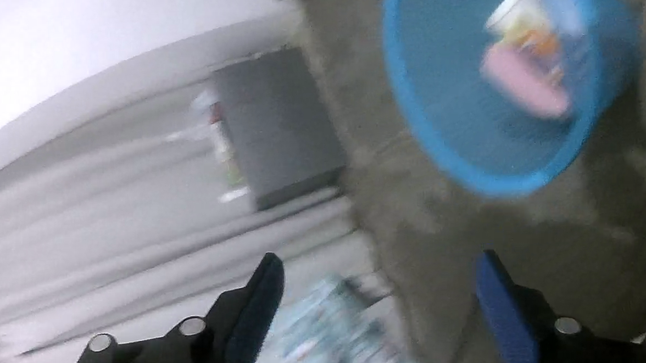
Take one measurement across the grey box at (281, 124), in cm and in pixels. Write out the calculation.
True span ≈ 37.5 cm
Endpoints: (231, 143), (325, 109)
Apparent span = √((325 − 231)² + (143 − 109)²) = 100 px
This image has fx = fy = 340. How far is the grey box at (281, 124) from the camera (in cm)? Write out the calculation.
Distance = focal length × true span ÷ apparent span = 340 × 37.5 ÷ 100 = 127.5 cm
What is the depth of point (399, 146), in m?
0.844
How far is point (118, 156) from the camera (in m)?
1.283
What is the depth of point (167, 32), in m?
1.063
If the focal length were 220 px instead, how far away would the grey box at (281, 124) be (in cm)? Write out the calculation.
Distance = focal length × true span ÷ apparent span = 220 × 37.5 ÷ 100 = 82.5 cm
